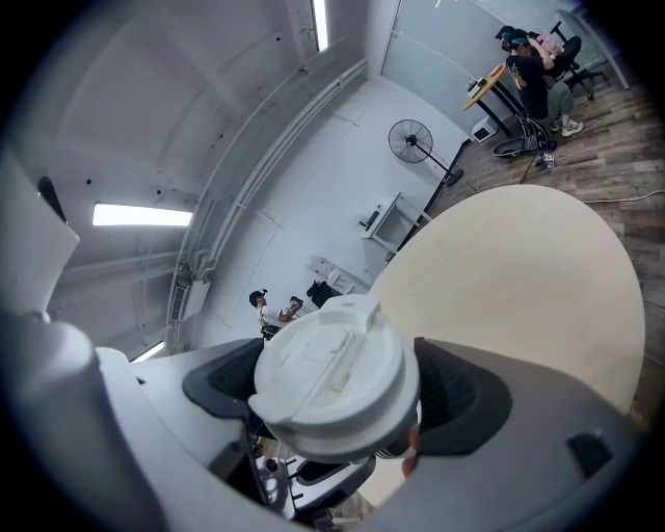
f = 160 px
Seen from the camera, the spot at <266, 277> lies at a depth of 9.0 feet.
From the viewpoint of this photo, the spot at <211, 299> is 9.4 feet away.
Between the spot at <210, 214> and the spot at <238, 234>, the one more in the foreground is the spot at <210, 214>.
